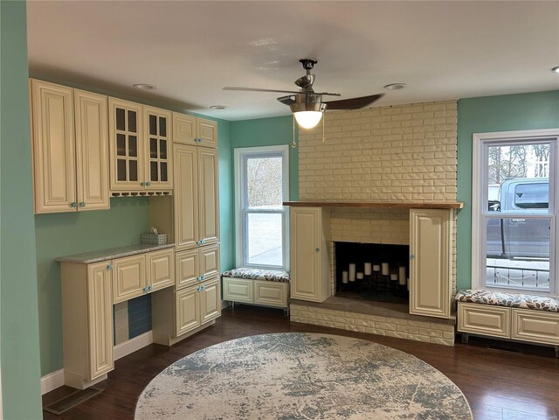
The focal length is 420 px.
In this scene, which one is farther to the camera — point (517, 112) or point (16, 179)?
point (517, 112)

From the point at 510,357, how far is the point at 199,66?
384cm

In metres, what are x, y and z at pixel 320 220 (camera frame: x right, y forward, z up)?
(0.48, 4.96, -0.13)

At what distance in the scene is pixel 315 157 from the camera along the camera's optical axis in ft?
17.2

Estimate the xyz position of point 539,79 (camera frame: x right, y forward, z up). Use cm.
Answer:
(229, 373, 115)

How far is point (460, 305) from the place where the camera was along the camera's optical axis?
4.34 m

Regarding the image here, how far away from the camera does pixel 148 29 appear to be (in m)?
2.44

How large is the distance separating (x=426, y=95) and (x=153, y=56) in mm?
2760

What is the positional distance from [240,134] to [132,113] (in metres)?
2.12

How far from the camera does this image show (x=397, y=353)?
261cm

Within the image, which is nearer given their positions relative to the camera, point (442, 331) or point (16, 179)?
point (16, 179)

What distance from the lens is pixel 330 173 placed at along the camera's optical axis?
517cm

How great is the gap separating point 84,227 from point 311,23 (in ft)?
8.74

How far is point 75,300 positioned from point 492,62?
3753 mm

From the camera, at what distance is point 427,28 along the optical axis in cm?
248

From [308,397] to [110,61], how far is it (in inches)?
103

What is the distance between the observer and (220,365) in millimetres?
2449

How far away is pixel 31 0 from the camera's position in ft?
6.66

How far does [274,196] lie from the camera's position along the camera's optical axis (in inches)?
225

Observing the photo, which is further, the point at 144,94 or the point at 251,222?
the point at 251,222

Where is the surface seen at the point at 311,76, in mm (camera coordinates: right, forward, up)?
(216, 2869, 902)

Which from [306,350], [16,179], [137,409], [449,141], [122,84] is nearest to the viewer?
[16,179]

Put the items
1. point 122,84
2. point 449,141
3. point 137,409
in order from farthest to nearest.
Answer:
point 449,141 → point 122,84 → point 137,409
